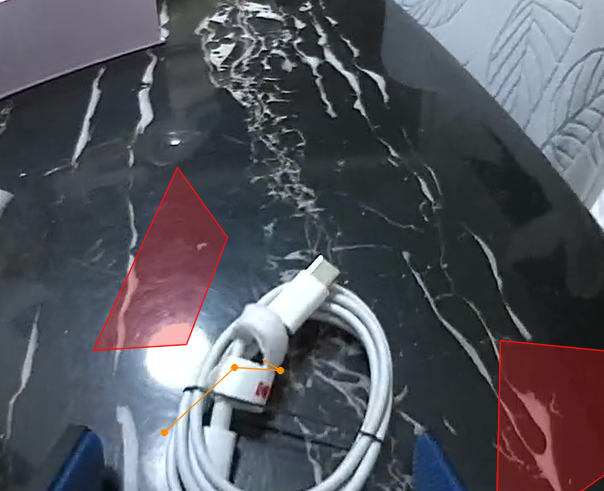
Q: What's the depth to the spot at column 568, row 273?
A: roughly 17.2 centimetres
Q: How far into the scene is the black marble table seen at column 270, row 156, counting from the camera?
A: roughly 21.1 centimetres
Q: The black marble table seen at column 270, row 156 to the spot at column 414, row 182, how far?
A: roughly 6.0 centimetres
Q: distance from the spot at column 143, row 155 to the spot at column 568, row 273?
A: roughly 17.6 centimetres
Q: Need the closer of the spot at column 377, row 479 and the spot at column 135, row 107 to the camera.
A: the spot at column 377, row 479
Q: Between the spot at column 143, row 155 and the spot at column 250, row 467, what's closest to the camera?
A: the spot at column 250, row 467
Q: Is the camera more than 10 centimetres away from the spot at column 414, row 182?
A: yes
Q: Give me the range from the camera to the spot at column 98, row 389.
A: roughly 13.2 centimetres
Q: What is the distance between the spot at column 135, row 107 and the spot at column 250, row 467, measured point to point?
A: roughly 18.9 centimetres
